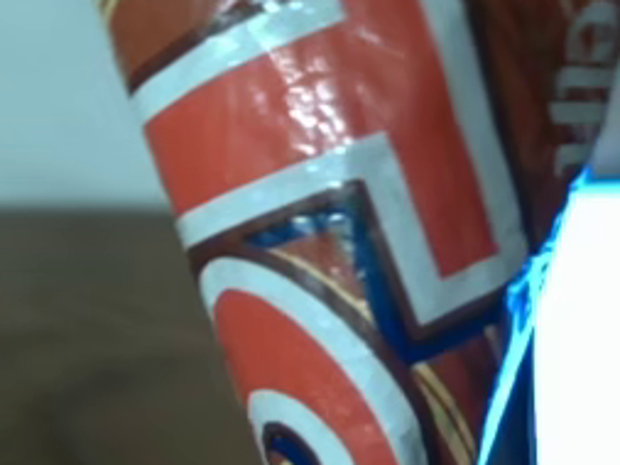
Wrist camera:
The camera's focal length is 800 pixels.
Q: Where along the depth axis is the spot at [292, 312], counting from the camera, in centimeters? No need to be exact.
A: 6 cm
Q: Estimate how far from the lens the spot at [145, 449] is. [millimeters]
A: 281 mm
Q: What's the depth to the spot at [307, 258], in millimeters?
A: 63 mm
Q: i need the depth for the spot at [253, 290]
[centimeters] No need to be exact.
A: 7 cm
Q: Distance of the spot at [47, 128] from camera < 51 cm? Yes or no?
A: yes
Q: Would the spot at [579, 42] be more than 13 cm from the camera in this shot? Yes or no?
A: no
